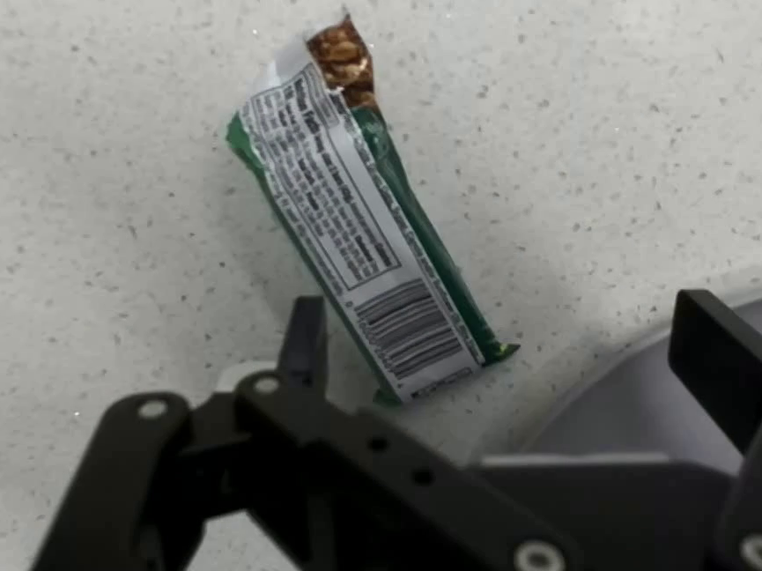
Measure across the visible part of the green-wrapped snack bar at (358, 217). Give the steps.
Actual size ≈ 12.1 cm
Opposite edges: (277, 55), (442, 384)
Size in the image = √((442 - 277)² + (384 - 55)²) = 368 px
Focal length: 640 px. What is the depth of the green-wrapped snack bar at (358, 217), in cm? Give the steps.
Depth = focal length × actual size / size in the image = 640 × 12.1 / 368 = 21.0 cm
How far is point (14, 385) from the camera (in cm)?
24.0
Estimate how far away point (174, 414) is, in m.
0.106
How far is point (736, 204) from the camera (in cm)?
22.4
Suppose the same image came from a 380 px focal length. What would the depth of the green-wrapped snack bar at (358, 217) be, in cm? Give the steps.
Depth = focal length × actual size / size in the image = 380 × 12.1 / 368 = 12.5 cm
